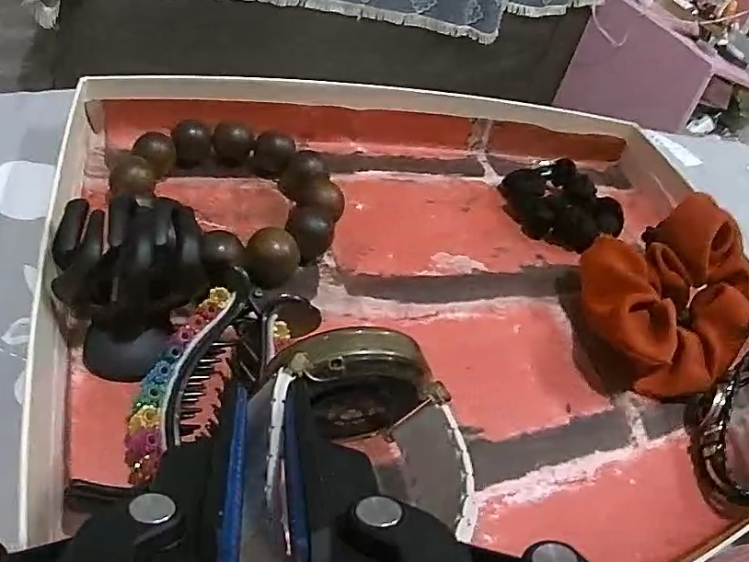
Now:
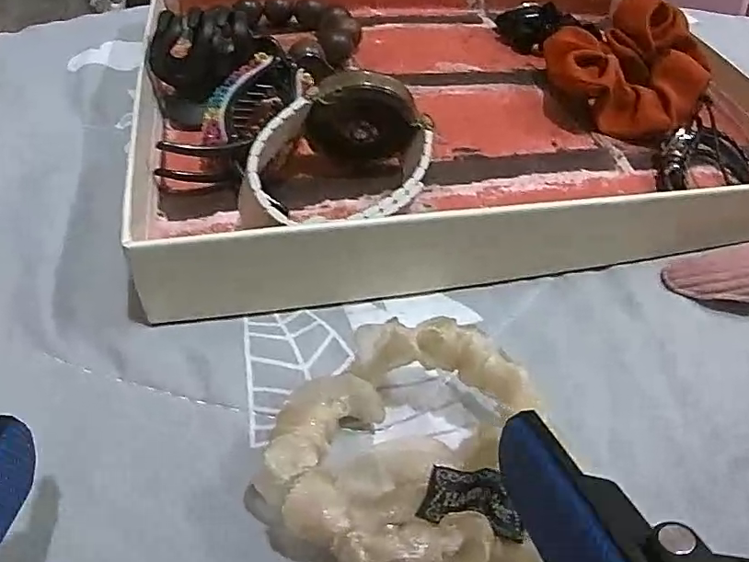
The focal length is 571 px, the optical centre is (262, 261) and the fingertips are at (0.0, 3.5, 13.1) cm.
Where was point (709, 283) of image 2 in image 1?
out of view
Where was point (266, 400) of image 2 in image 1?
out of view
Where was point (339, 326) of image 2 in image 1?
out of view
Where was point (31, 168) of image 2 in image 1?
out of view
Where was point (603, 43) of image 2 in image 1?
[651, 269]
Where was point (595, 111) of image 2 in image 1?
[639, 377]
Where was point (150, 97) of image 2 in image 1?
[52, 324]
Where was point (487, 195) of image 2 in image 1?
[489, 513]
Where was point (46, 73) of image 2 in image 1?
out of view
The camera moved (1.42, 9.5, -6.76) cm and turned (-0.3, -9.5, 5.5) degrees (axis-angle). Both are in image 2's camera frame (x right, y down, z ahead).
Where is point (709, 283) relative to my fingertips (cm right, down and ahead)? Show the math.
In image 1: out of view, so can't triangulate
Estimated depth: about 16.1 cm
Right of the camera: about 16.4 cm
Down from the camera: about 0.8 cm
Offset = (right, down, depth) - fingertips = (16.4, 0.8, 16.1) - (0.0, 3.5, 13.1) = (16.4, -2.7, 3.0) cm
Between the fingers? no
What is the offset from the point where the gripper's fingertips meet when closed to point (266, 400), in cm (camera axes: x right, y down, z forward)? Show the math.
In image 1: out of view, so can't triangulate
Estimated depth: about 15.3 cm
Right of the camera = (x - centre x) * depth / focal length = (266 - 262) * 15.3 / 571 = 0.1 cm
Down from the camera = (y - centre y) * depth / focal length = (400 - 261) * 15.3 / 571 = 3.7 cm
Offset = (right, down, depth) - fingertips = (0.1, 3.7, 15.3) - (0.0, 3.5, 13.1) = (0.1, 0.2, 2.2) cm
Between the fingers? no
